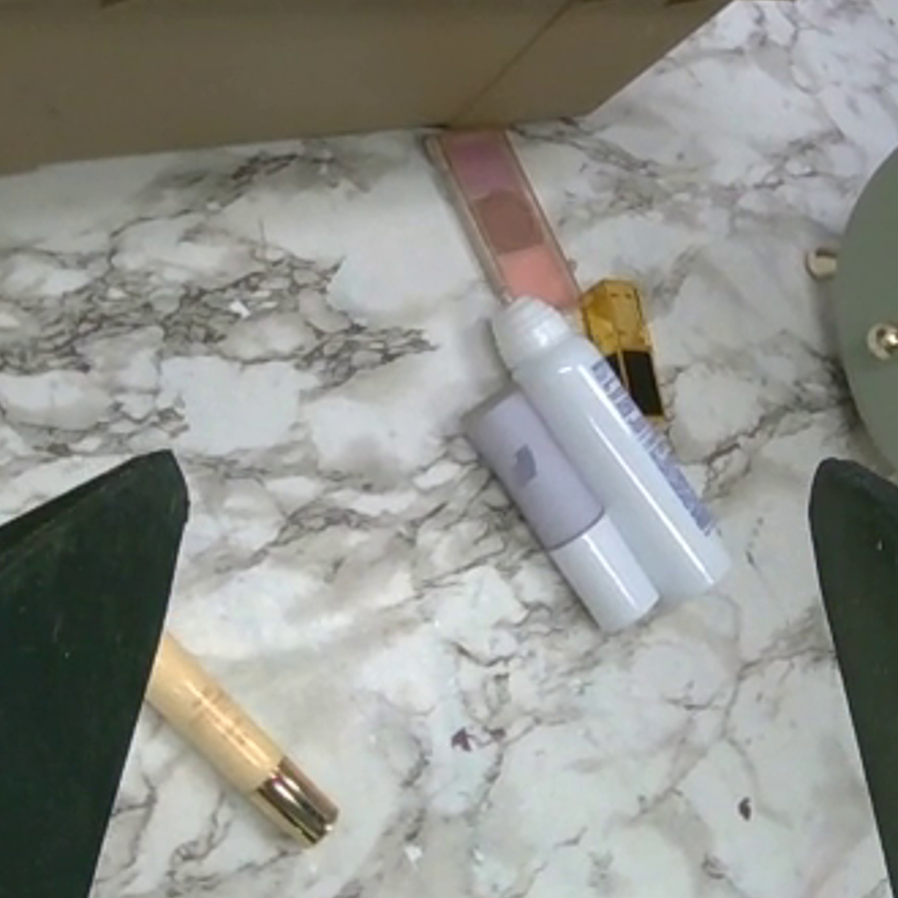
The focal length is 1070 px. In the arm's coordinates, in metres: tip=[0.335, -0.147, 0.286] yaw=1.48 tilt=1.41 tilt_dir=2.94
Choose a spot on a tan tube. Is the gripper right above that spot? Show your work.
Tan tube: pixel (186, 695)
Where the gripper would land: (57, 741)
Offset right in the image ~ 0.036 m
Offset up in the image ~ 0.016 m
Image right, in the arm's axes = (cos(yaw), sin(yaw)) = (cos(1.48), sin(1.48)) = (0.091, 0.996)
Image up, in the arm's axes = (-sin(yaw), cos(yaw)) = (-0.996, 0.091)
Move = offset right * image right + offset up * image up = 0.036 * (0.091, 0.996) + 0.016 * (-0.996, 0.091) = (-0.013, 0.037) m
Goal = tip + move = (0.335, -0.147) + (-0.013, 0.037) = (0.322, -0.110) m
Length of the move = sqrt((-0.013)**2 + 0.037**2) = 0.039 m
Lined up (within 0.02 m)? 0.039 >= 0.02, so no
